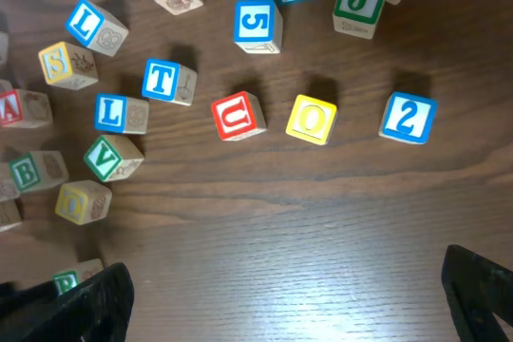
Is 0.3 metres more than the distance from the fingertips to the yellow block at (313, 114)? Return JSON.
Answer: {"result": true}
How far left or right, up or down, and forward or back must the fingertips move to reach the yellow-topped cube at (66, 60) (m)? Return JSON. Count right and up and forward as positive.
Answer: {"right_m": -0.183, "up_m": 0.048, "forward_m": 0.205}
